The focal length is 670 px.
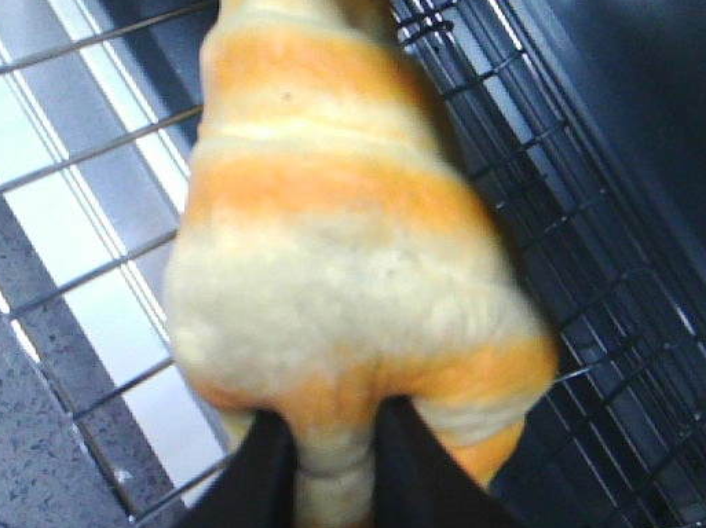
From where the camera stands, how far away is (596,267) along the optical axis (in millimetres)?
264

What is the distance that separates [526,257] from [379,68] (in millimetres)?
141

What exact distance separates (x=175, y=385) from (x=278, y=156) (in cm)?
8.4

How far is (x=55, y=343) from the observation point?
7.88 inches

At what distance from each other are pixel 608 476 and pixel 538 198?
0.346 ft

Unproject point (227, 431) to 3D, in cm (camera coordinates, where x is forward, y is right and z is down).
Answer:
(12.2, -2.3, 3.0)

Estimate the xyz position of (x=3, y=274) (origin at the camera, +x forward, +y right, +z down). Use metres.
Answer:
(0.200, -0.104, 0.003)

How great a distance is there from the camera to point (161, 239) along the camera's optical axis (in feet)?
0.602

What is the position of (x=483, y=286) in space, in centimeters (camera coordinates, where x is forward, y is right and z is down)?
(11.8, 2.3, 0.4)

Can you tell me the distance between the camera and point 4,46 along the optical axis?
178 mm

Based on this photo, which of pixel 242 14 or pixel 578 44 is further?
pixel 578 44

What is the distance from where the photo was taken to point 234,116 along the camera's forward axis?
127mm

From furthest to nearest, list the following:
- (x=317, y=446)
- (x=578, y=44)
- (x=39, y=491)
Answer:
(x=578, y=44) → (x=39, y=491) → (x=317, y=446)

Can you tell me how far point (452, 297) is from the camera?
11.5cm

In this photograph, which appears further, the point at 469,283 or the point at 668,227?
the point at 668,227

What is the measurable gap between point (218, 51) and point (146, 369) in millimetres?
85

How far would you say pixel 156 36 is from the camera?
0.198 metres

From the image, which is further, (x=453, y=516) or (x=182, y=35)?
(x=182, y=35)

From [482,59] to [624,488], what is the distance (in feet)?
0.551

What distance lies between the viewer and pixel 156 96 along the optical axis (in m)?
0.193

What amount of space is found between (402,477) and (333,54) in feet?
0.267

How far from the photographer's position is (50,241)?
17.3 centimetres

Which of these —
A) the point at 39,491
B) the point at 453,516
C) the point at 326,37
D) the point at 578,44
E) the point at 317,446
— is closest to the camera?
the point at 453,516
